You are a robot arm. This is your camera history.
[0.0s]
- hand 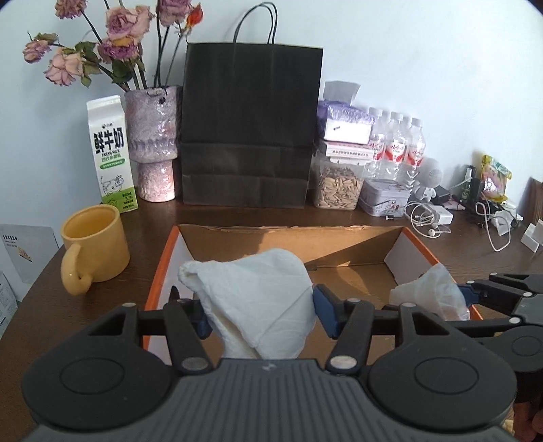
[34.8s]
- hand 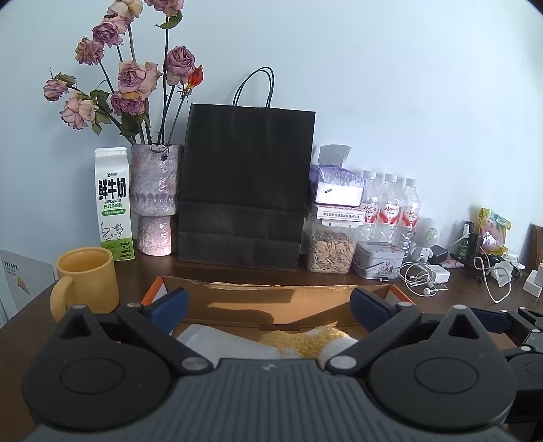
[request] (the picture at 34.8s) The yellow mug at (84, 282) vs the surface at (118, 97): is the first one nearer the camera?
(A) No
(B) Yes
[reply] B
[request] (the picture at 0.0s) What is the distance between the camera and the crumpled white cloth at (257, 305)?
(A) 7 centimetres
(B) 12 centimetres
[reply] B
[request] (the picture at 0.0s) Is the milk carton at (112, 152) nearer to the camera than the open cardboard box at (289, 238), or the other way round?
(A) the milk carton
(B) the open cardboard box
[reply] B
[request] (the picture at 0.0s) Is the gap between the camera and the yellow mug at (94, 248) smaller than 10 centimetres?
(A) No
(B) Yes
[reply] A
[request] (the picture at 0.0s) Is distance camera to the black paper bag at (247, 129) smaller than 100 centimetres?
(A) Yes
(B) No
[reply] A
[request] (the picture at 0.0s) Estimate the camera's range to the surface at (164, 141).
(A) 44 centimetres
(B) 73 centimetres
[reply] A
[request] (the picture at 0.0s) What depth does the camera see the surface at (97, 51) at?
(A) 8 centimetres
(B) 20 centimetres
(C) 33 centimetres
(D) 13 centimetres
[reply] C
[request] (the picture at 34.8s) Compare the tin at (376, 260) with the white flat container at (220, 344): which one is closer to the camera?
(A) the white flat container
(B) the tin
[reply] A
